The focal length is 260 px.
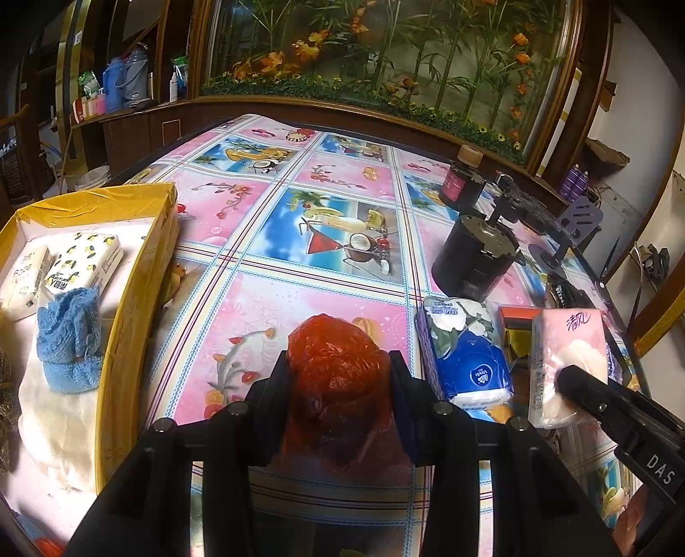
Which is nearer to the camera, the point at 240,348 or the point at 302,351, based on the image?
the point at 302,351

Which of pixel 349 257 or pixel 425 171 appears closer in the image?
pixel 349 257

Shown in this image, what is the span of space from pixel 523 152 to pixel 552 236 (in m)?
1.02

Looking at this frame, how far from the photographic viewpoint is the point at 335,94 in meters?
0.98

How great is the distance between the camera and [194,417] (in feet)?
0.36

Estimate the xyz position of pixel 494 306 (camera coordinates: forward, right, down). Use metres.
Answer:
(0.199, 0.132, 0.016)

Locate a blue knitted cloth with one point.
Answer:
(70,342)

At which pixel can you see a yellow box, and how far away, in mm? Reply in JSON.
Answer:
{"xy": [137, 274], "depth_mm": 113}

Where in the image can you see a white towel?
[55, 411]

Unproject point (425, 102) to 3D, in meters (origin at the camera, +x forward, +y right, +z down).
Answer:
(0.975, 0.401, -0.881)

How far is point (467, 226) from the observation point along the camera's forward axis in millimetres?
180

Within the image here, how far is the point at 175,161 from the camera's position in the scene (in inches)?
10.89

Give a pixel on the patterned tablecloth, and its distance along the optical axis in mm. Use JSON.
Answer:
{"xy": [265, 239], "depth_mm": 214}

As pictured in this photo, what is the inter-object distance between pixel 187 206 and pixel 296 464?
0.819 feet

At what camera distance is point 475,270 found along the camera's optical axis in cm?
17.8

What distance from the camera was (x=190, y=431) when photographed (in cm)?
6.4

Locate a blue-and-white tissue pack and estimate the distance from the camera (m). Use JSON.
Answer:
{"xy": [466, 355], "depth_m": 0.140}

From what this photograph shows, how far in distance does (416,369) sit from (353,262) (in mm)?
100

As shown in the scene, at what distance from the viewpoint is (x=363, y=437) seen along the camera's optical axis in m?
0.09

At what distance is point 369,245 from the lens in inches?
9.23

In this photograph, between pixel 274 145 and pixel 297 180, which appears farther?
pixel 274 145

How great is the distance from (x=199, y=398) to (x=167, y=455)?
73 mm
